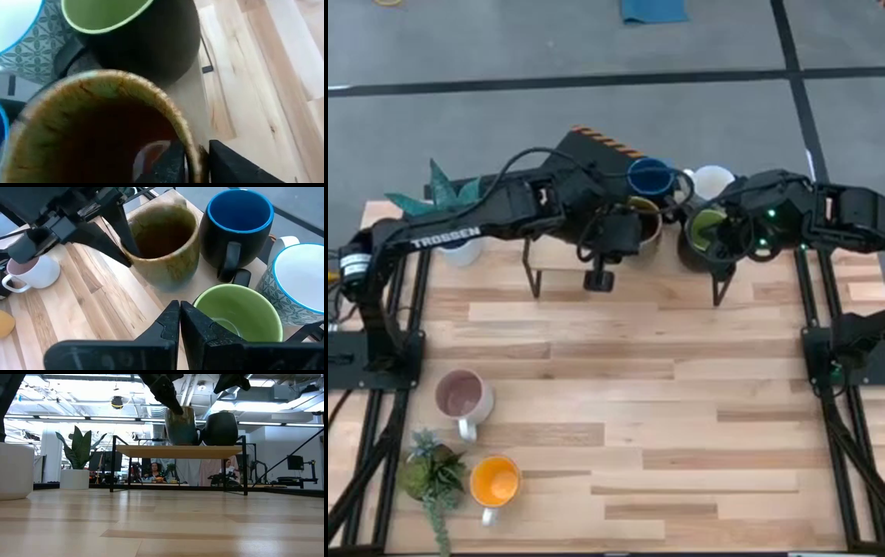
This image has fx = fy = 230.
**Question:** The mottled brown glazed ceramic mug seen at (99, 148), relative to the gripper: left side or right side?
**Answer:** left

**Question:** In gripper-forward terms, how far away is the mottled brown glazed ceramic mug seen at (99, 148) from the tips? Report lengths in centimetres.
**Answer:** 4.5cm

